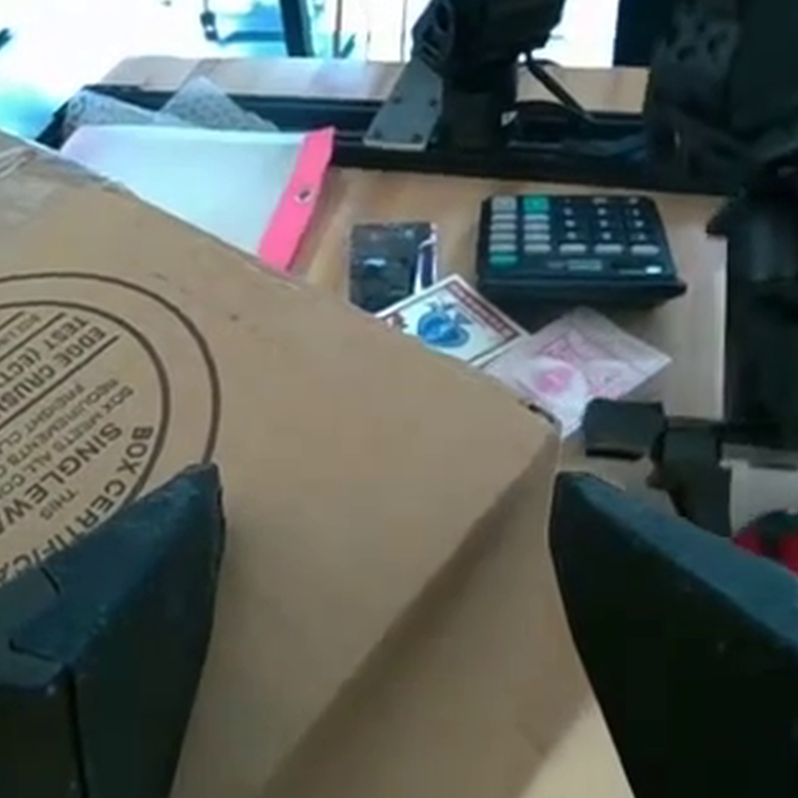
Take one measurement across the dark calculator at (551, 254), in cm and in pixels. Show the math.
Physical span ≈ 11.6 cm
Endpoints: (477, 254), (670, 254)
Span in pixels = 670 - 477 = 193 px
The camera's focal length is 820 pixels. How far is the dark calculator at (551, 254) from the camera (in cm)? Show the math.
Depth = focal length · physical span / span in pixels = 820 · 11.6 / 193 = 49.3 cm
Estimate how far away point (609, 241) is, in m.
0.518
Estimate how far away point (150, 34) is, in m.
2.910
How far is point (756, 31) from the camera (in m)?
0.354
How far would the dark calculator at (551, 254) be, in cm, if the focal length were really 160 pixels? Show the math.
Depth = focal length · physical span / span in pixels = 160 · 11.6 / 193 = 9.6 cm
